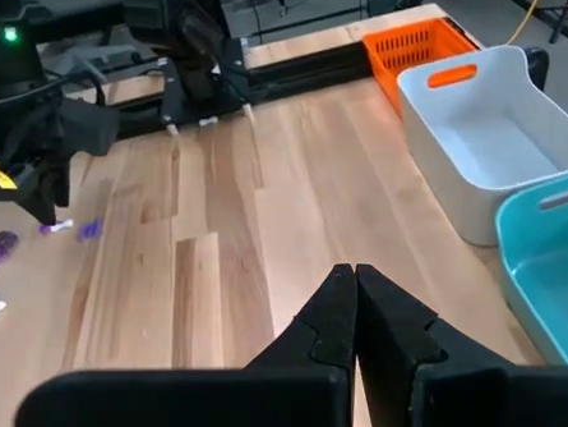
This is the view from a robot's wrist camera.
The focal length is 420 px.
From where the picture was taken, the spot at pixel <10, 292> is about 44 cm away.
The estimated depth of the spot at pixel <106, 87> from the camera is 72 cm.
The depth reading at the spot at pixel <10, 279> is 46 cm.
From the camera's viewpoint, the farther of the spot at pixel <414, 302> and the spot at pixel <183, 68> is the spot at pixel <183, 68>.
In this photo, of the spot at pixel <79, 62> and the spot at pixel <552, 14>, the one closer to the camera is the spot at pixel <552, 14>.
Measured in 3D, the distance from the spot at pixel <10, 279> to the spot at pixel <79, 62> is 273 cm.
